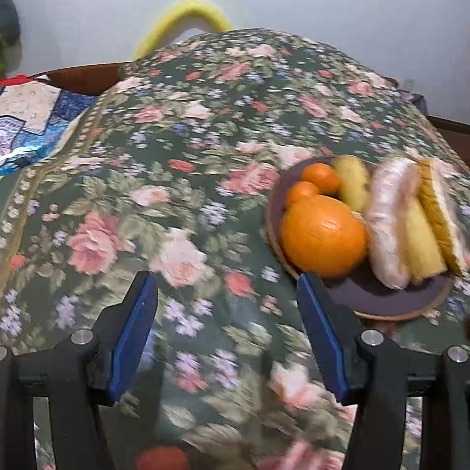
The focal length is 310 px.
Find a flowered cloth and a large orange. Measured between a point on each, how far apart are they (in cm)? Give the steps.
Flowered cloth: at (229, 428), depth ~ 14.2 cm
Large orange: at (323, 239), depth ~ 19.8 cm
Gap across the image ~ 12.3 cm
Depth gap = 19.8 - 14.2 = 5.6 cm
Straight-line distance = sqrt(gap across the image**2 + depth gap**2) = sqrt(12.3**2 + 5.6**2) = 13.5 cm
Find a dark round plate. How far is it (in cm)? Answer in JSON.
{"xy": [359, 291], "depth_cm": 22.3}
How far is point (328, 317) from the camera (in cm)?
8.6
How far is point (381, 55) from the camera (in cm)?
139.8
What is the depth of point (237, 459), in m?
0.126
